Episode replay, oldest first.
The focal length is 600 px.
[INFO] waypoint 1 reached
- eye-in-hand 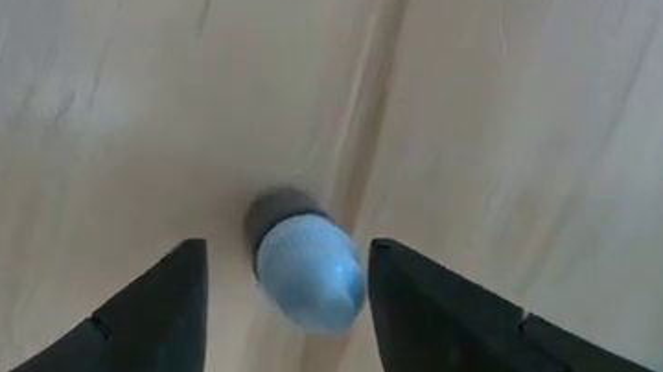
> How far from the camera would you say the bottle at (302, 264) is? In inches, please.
4.1 inches.
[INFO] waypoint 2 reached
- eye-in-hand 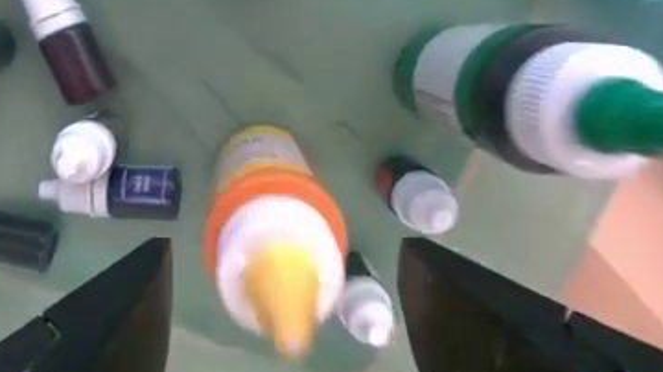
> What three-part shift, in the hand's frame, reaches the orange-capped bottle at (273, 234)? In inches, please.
Left: 0.2 inches, then up: 0.0 inches, then forward: 0.5 inches.
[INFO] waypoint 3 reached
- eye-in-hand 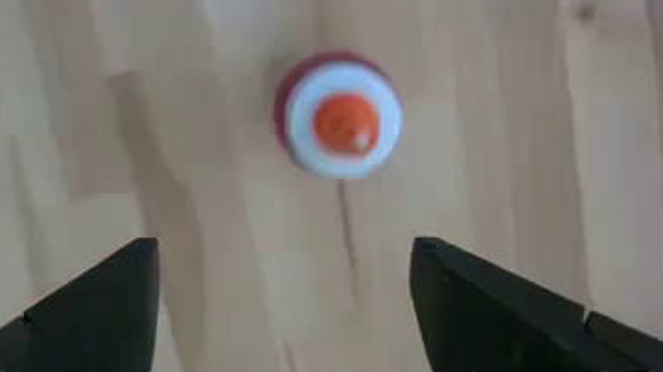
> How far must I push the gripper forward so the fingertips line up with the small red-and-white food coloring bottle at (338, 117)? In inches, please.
1.5 inches.
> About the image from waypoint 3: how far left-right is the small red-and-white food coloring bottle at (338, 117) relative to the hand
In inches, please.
Right: 0.4 inches.
